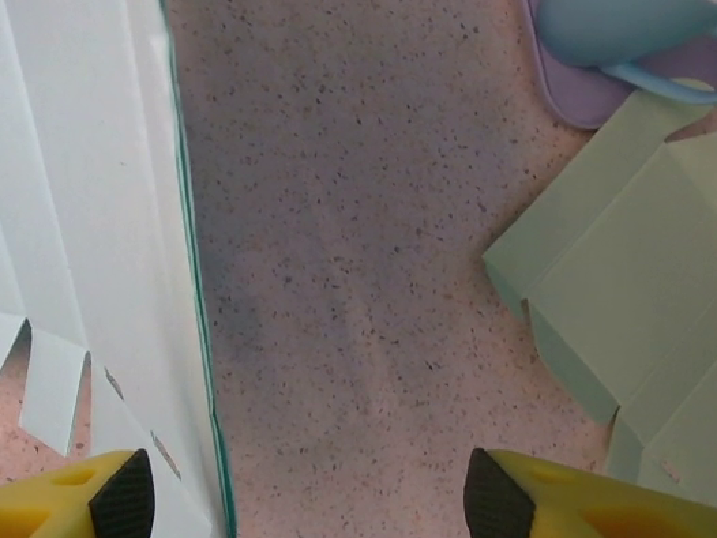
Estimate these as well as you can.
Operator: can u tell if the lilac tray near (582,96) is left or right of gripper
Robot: right
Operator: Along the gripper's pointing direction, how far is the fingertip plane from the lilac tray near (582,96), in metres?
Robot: 0.281
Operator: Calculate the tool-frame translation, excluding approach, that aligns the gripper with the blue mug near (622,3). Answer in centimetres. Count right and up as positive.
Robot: [15.6, 7.9]
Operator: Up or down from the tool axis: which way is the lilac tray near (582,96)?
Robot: up
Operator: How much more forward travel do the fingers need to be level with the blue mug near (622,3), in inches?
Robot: 8.9
